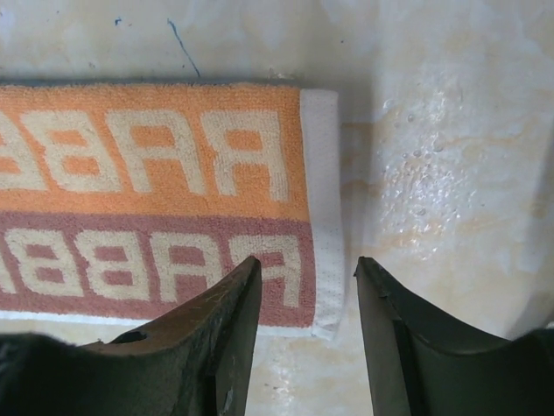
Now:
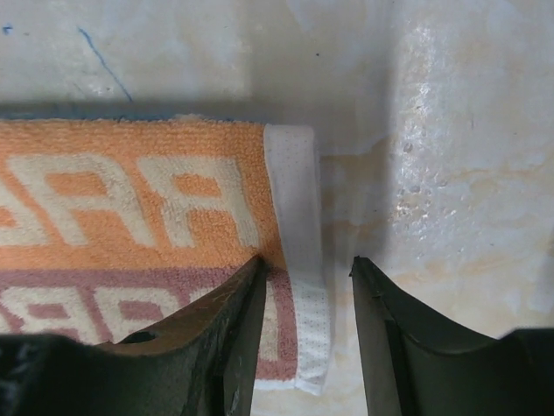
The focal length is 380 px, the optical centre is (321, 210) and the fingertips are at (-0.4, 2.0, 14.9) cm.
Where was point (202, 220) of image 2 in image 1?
[244, 172]
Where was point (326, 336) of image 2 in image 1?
[340, 286]
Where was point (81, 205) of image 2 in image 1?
[153, 155]
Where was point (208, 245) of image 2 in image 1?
[246, 195]
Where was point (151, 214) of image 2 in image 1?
[206, 164]
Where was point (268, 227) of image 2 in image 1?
[297, 178]
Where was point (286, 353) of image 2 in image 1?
[306, 301]
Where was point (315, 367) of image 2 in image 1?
[330, 315]
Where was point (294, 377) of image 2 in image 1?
[311, 324]
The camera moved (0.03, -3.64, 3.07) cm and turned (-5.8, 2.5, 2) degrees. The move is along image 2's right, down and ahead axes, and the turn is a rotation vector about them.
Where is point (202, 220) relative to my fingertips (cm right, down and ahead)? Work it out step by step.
Same point in image 1: (244, 172)
Lens distortion: small
Corrected for the turn = (244, 172) rotated by (5.8, -2.5, -2) degrees = (223, 135)
Parallax in y = 135 - 220 = -85 px
Pixels from centre = 135 - 210 = -75 px
Depth = (focal length * move down - pixels from centre * move ahead) / parallax = (380 * (-3.64) - (-75) * 3.07) / (-85) = (-1383.2 - (-230.25)) / (-85) = -1152.95 / (-85) = 13.6 cm
Right of the camera = (x - centre x) * depth / focal length = (202 - 321) * 13.6 / 380 = -4.3 cm
Down from the camera = (y - centre y) * depth / focal length = (220 - 210) * 13.6 / 380 = 0.4 cm
From the fingertips = (right, down, depth) - fingertips = (-4.3, 0.4, 13.6) - (-0.4, 2.0, 14.9) = (-3.9, -1.6, -1.3) cm
Would closing now pinch that exact spot? no
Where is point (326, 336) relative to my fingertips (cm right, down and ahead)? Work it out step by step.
Same point in image 1: (340, 286)
Lens distortion: small
Corrected for the turn = (340, 286) rotated by (5.8, -2.5, -2) degrees = (325, 246)
Parallax in y = 246 - 336 = -90 px
Pixels from centre = 246 - 210 = 36 px
Depth = (focal length * move down - pixels from centre * move ahead) / parallax = (380 * (-3.64) - 36 * 3.07) / (-90) = (-1383.2 - 110.52) / (-90) = -1493.72 / (-90) = 16.6 cm
Right of the camera = (x - centre x) * depth / focal length = (326 - 321) * 16.6 / 380 = 0.2 cm
Down from the camera = (y - centre y) * depth / focal length = (336 - 210) * 16.6 / 380 = 5.5 cm
From the fingertips = (right, down, depth) - fingertips = (0.2, 5.5, 16.6) - (-0.4, 2.0, 14.9) = (0.6, 3.5, 1.7) cm
Would closing now pinch that exact spot? no
